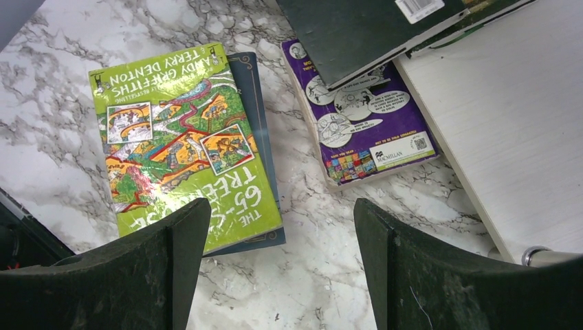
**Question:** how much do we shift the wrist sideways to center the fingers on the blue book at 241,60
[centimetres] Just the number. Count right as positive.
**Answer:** -4.7

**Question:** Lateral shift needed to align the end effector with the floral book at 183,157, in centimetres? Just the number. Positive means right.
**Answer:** -9.1

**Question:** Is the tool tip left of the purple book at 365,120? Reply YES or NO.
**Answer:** YES

